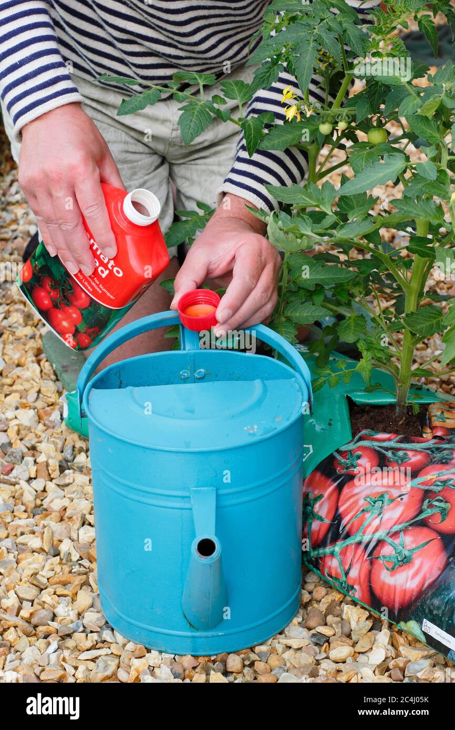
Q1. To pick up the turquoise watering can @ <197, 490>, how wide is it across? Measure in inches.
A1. roughly 8.4 inches

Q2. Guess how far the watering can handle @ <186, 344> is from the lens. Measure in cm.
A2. roughly 135.5 centimeters

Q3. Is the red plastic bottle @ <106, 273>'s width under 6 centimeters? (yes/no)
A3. no

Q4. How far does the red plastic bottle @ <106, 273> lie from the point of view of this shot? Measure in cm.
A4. roughly 134.4 centimeters

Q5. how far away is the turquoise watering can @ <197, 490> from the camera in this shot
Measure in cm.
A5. roughly 120.6 centimeters

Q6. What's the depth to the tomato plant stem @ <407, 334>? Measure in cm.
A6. roughly 140.7 centimeters

